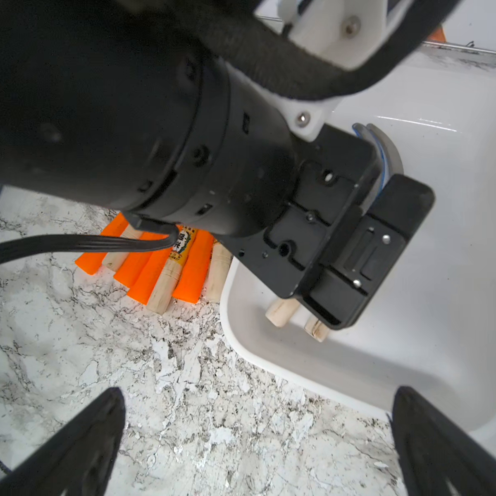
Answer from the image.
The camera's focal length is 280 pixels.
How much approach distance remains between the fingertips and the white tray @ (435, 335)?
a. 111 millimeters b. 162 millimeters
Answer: b.
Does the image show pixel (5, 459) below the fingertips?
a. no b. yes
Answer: b.
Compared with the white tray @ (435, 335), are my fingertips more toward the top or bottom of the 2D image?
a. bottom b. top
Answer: a.
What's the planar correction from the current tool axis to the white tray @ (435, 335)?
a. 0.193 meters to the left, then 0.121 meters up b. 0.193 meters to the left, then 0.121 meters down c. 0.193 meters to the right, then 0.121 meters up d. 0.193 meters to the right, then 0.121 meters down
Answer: d.
